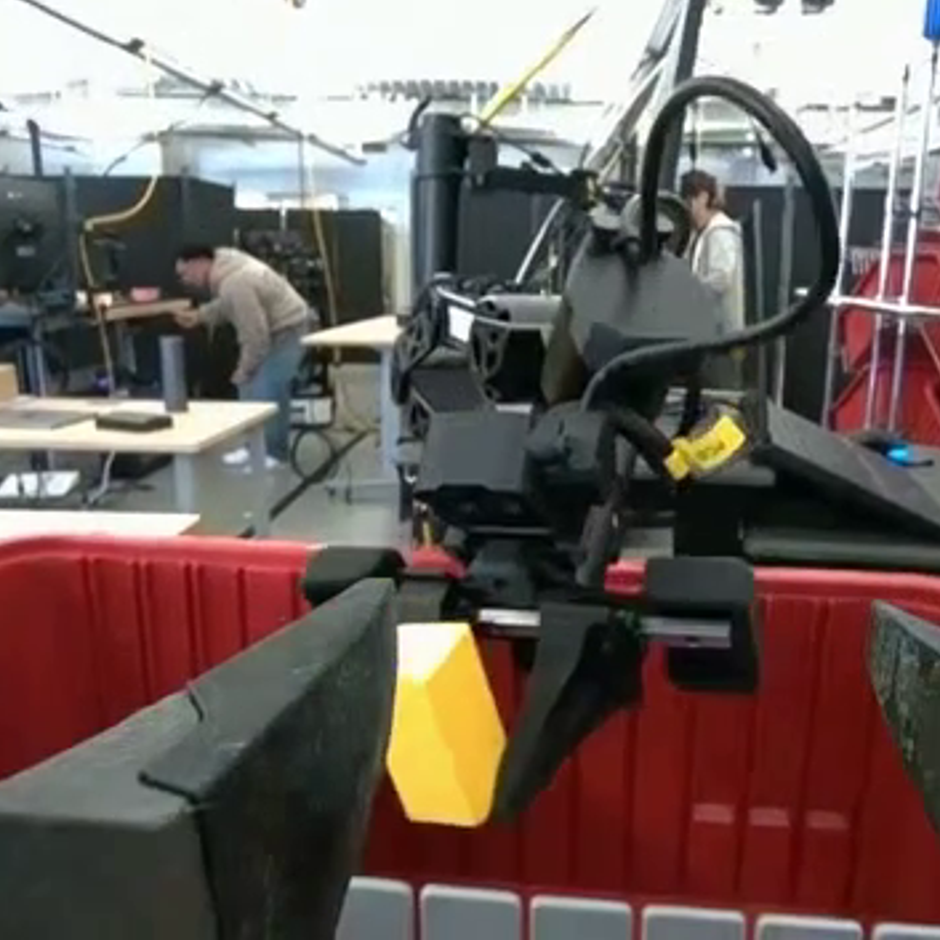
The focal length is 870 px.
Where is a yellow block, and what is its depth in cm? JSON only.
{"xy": [448, 730], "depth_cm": 27.8}
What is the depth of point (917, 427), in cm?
221.9
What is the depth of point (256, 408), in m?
2.691
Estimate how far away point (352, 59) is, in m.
4.797
